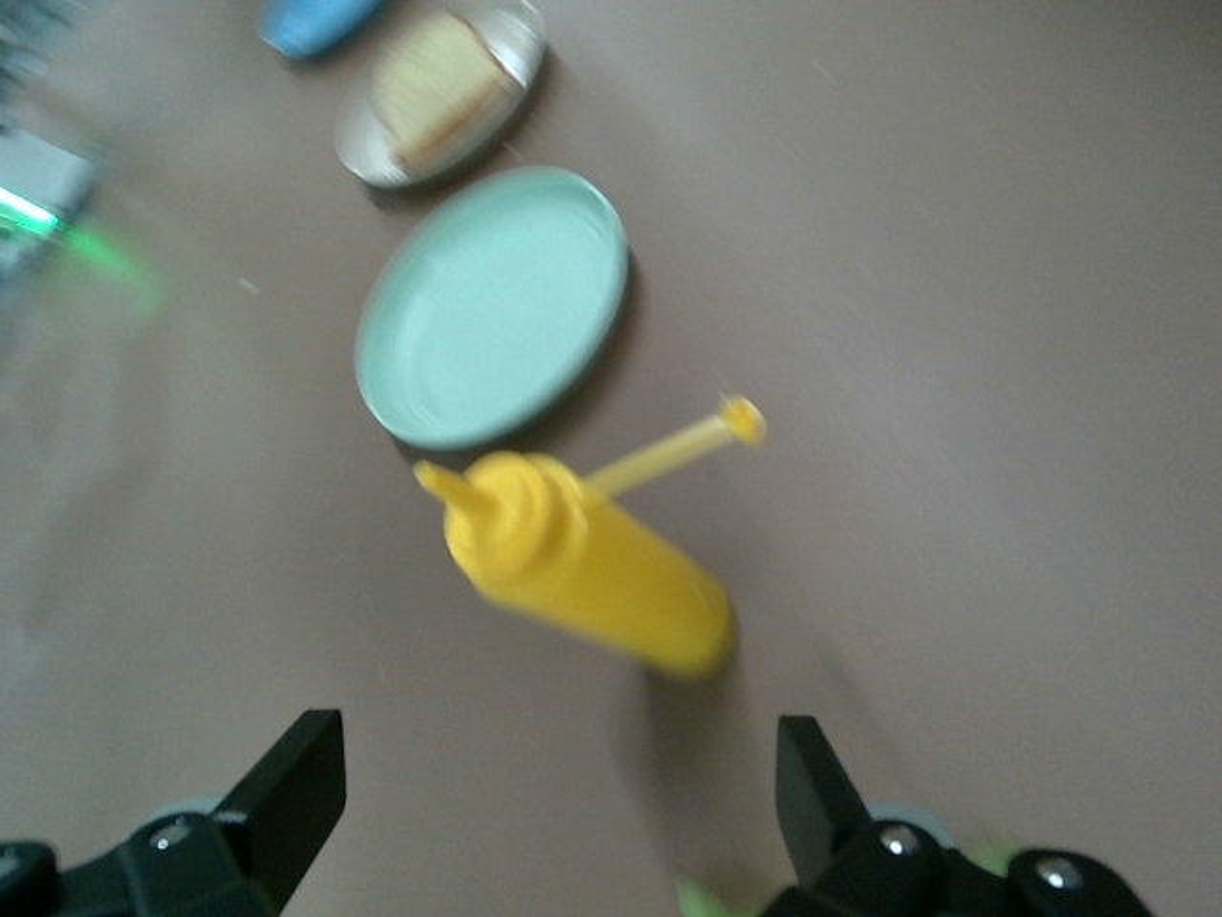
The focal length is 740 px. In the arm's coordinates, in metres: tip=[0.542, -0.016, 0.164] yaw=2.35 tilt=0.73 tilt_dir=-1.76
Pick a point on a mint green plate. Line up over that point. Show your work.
Mint green plate: pixel (493, 306)
Going straight down, the gripper lands at: (777, 772)
Gap right in the image ≈ -0.156 m
Gap up in the image ≈ 0.290 m
Image right, in the arm's axes = (cos(yaw), sin(yaw)) = (cos(2.35), sin(2.35)) = (-0.703, 0.711)
Image up, in the arm's axes = (-sin(yaw), cos(yaw)) = (-0.711, -0.703)
Move = gap right × image right + gap up × image up = -0.156 × (-0.703, 0.711) + 0.290 × (-0.711, -0.703) = (-0.097, -0.315) m
New position = tip + move = (0.542, -0.016) + (-0.097, -0.315) = (0.445, -0.331) m
Length of the move = √((-0.097)² + (-0.315)²) = 0.330 m
Lined up already (within 0.02 m)? 0.330 ≥ 0.02, so no
